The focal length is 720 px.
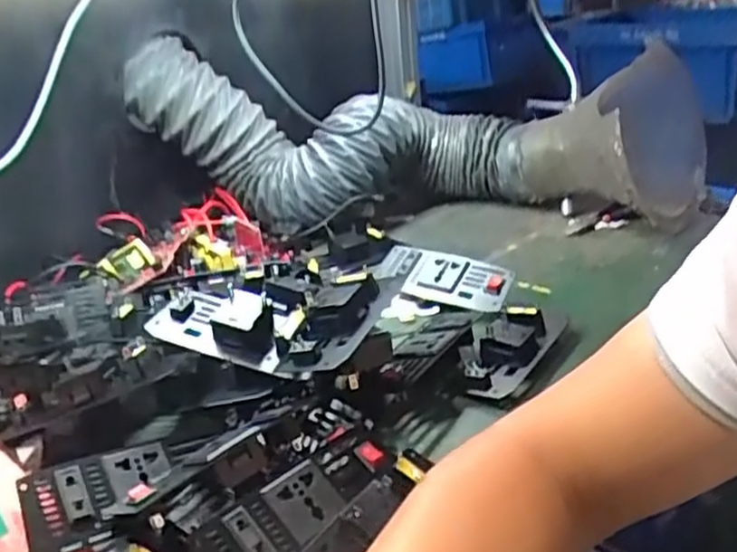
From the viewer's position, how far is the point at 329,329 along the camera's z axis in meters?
0.518

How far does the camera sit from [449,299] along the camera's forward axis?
688mm

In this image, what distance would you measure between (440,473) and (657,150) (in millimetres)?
577

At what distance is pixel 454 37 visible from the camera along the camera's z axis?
8.295ft

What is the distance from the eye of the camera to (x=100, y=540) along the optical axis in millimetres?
425

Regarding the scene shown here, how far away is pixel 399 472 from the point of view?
0.437 meters

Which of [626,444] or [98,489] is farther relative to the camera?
[98,489]

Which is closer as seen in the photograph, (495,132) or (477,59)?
(495,132)

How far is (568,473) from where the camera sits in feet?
1.103

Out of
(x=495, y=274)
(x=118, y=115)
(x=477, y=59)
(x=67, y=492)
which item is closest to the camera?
(x=67, y=492)

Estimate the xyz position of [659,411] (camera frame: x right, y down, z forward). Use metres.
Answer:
(0.137, 0.064, 0.339)

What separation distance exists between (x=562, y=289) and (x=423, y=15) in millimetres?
1884

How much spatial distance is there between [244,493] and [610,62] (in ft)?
7.022

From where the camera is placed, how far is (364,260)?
0.813 m

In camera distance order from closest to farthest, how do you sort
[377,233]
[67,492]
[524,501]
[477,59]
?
[524,501]
[67,492]
[377,233]
[477,59]

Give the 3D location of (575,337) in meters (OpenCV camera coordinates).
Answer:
(0.182, 0.054, 0.630)

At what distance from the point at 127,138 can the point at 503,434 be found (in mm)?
616

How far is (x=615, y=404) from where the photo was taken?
35.0 cm

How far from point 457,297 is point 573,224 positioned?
228 mm

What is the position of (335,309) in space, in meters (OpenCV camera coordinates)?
(-0.024, 0.024, 0.516)

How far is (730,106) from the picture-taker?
2159 millimetres

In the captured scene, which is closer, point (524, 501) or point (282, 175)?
point (524, 501)

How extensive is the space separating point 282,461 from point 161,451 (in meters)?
0.079
